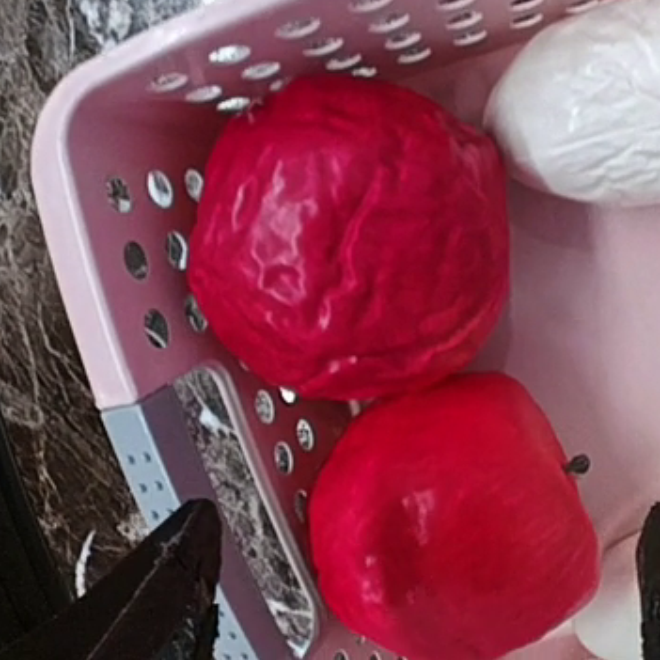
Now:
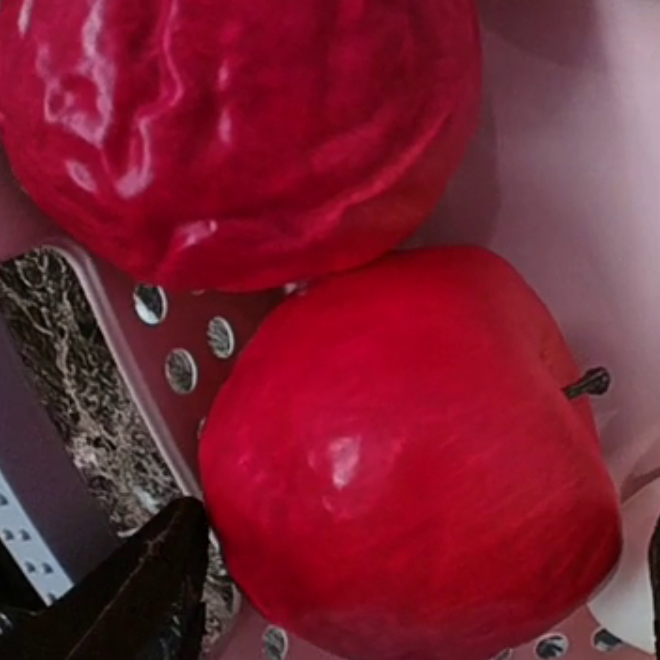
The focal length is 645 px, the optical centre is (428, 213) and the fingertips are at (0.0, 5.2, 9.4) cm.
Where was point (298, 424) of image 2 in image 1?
[393, 483]
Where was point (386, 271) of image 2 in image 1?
[447, 389]
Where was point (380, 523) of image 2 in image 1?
[449, 542]
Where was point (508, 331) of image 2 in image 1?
[525, 427]
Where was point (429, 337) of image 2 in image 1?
[469, 430]
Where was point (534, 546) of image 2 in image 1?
[545, 557]
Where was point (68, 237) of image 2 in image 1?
[225, 361]
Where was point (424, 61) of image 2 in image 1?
[484, 268]
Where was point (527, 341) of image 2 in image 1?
[537, 433]
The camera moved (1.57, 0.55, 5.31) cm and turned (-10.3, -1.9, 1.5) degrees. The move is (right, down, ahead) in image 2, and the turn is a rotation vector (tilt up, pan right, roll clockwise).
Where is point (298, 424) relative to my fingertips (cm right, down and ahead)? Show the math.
In image 1: (393, 483)
Lens distortion: noticeable, but triangulation still works here
Without the rotation = (393, 483) rotated by (10.3, 1.9, -1.5) degrees = (421, 355)
Shift in x = 421 - 298 = 123 px
Pixels from centre = 421 - 428 = -7 px
Depth = (focal length * move right - pixels from centre * move ahead) / shift = (645 * 1.57 - (-7) * 5.31) / 123 = (1012.65 - (-37.17)) / 123 = 1049.82 / 123 = 8.5 cm
Right of the camera = (x - centre x) * depth / focal length = (298 - 428) * 8.5 / 645 = -1.7 cm
Down from the camera = (y - centre y) * depth / focal length = (424 - 213) * 8.5 / 645 = 2.8 cm
From the fingertips = (right, down, depth) - fingertips = (-1.7, 2.8, 8.5) - (0.0, 5.2, 9.4) = (-1.7, -2.4, -0.9) cm
Between the fingers? no
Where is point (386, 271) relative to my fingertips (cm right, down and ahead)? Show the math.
In image 1: (447, 389)
Lens distortion: small
Without the rotation = (447, 389) rotated by (10.3, 1.9, -1.5) degrees = (471, 268)
Shift in x = 471 - 386 = 85 px
Pixels from centre = 471 - 428 = 43 px
Depth = (focal length * move right - pixels from centre * move ahead) / shift = (645 * 1.57 - 43 * 5.31) / 85 = (1012.65 - 228.33) / 85 = 784.32 / 85 = 9.2 cm
Right of the camera = (x - centre x) * depth / focal length = (386 - 428) * 9.2 / 645 = -0.6 cm
Down from the camera = (y - centre y) * depth / focal length = (271 - 213) * 9.2 / 645 = 0.8 cm
From the fingertips = (right, down, depth) - fingertips = (-0.6, 0.8, 9.2) - (0.0, 5.2, 9.4) = (-0.6, -4.4, -0.2) cm
Between the fingers? no
